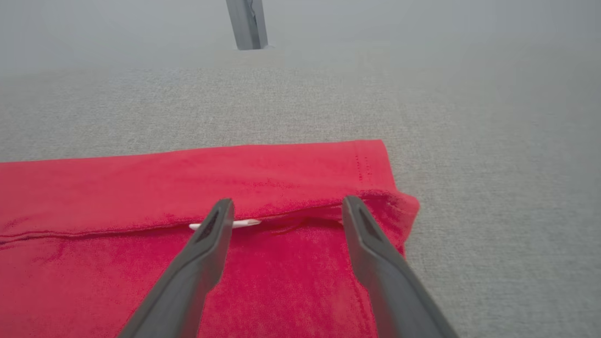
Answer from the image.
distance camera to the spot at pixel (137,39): 58.9 centimeters
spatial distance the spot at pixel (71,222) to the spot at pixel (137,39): 59.5 centimeters
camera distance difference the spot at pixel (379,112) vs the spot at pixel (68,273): 8.5 centimeters
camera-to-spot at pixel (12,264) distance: 13.1 centimeters
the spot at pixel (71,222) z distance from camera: 14.3 centimeters
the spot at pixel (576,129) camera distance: 19.8 centimeters
